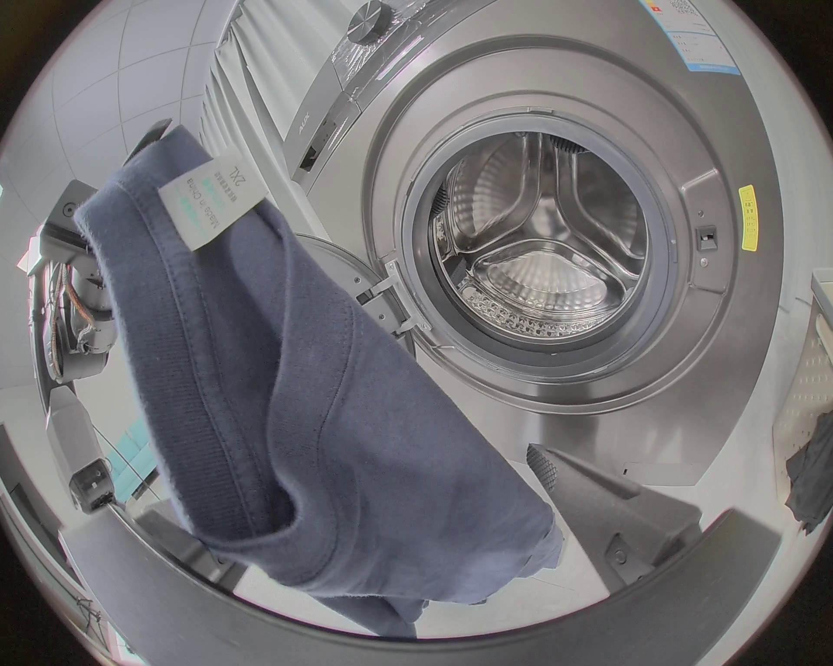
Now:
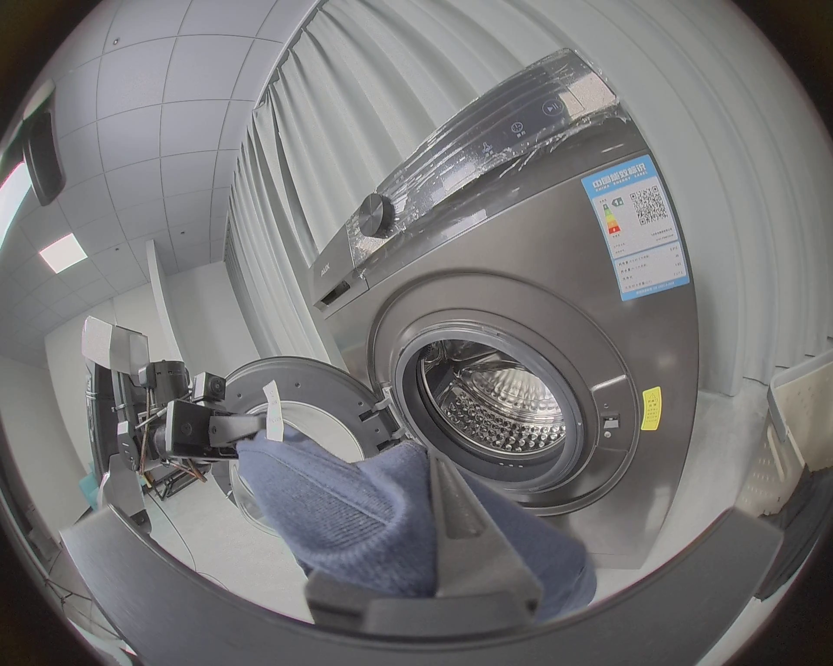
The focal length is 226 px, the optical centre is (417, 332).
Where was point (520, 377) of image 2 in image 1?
[544, 264]
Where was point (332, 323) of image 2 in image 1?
[316, 194]
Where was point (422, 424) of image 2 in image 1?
[442, 308]
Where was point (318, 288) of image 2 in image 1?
[296, 153]
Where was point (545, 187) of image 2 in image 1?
out of view
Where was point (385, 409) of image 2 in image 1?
[390, 290]
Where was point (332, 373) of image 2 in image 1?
[317, 245]
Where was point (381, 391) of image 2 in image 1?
[382, 269]
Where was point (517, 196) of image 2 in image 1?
out of view
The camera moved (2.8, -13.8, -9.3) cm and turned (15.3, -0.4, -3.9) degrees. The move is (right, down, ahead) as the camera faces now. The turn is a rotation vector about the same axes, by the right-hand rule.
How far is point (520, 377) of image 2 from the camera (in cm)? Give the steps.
Same point in image 1: (544, 264)
Lens distortion: too large to triangulate
Depth ≈ 59.2 cm
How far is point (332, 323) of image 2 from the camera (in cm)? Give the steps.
Same point in image 1: (316, 194)
Lens distortion: too large to triangulate
Depth ≈ 49.1 cm
